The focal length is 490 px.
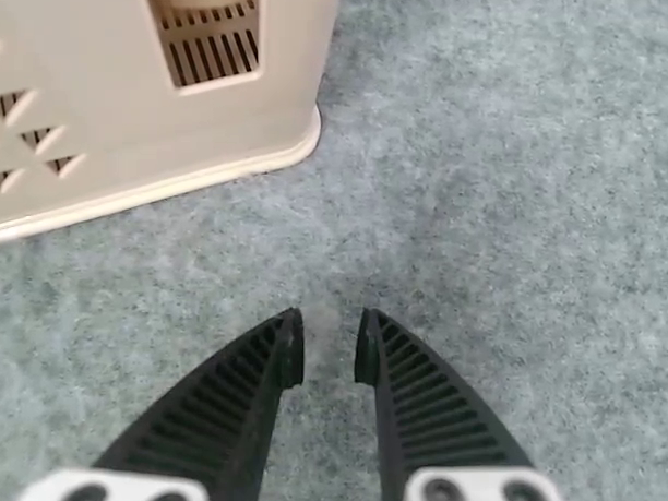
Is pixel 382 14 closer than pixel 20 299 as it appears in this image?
No

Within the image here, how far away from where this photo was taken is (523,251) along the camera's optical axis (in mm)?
183

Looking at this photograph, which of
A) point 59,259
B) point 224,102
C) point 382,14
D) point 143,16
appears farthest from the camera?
point 382,14

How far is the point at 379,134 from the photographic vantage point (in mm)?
188

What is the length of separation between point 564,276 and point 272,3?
0.140m

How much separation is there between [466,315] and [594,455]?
6.2cm

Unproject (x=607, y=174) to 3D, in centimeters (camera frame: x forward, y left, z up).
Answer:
(19.7, -11.0, 3.1)

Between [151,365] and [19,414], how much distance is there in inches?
1.52

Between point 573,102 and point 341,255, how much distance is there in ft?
0.399

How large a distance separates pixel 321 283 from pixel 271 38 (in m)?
0.081

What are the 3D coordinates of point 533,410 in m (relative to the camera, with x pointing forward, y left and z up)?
(0.166, -0.067, -0.054)

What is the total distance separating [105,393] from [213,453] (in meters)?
0.084

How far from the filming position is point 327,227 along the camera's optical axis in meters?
0.174

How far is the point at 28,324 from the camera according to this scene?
15.3 cm

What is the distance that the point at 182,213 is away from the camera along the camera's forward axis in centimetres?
16.9

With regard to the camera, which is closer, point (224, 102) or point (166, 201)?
point (224, 102)

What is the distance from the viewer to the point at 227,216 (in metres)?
0.170

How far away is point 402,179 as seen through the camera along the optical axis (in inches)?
7.22

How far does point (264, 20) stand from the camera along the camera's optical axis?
108mm

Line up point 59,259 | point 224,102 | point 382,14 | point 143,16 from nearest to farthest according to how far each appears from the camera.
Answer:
1. point 143,16
2. point 224,102
3. point 59,259
4. point 382,14

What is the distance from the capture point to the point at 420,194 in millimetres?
183

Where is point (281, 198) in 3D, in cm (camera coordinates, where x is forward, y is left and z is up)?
(17.5, 1.9, 1.9)

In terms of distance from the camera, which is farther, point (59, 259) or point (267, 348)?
point (59, 259)
